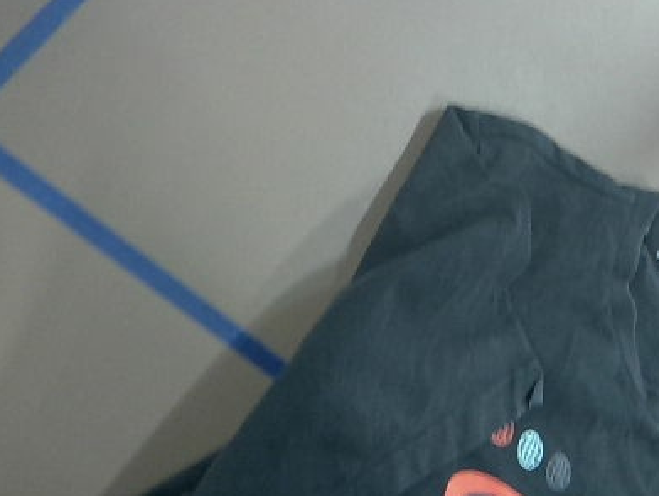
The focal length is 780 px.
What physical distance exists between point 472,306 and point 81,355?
0.621 ft

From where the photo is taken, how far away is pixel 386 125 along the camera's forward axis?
405 mm

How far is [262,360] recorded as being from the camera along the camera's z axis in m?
0.36

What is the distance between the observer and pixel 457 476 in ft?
1.29

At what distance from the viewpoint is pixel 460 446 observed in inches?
15.67

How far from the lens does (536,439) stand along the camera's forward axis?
16.50 inches

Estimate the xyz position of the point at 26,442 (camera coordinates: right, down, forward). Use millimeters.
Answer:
(-117, 75, 311)

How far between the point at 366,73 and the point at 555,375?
194mm

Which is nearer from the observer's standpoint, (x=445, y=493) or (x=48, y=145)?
(x=48, y=145)

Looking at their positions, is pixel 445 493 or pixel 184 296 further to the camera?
pixel 445 493

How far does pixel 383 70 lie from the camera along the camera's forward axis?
0.41 metres

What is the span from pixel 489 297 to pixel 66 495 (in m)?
0.22

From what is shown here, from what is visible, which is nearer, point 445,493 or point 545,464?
point 445,493

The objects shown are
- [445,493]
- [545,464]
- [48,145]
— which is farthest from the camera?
[545,464]

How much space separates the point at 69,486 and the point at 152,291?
0.274 feet

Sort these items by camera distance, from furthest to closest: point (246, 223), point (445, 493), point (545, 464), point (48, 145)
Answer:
point (545, 464) > point (445, 493) > point (246, 223) > point (48, 145)

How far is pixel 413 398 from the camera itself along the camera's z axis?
0.38m

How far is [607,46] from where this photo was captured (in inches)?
19.10

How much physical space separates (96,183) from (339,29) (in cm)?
14.8

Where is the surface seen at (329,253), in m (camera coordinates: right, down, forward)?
(0.000, 0.003, 0.381)

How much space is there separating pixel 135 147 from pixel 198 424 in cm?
12.2

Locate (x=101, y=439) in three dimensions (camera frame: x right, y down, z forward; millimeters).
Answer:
(-92, 77, 323)

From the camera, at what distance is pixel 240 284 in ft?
1.17
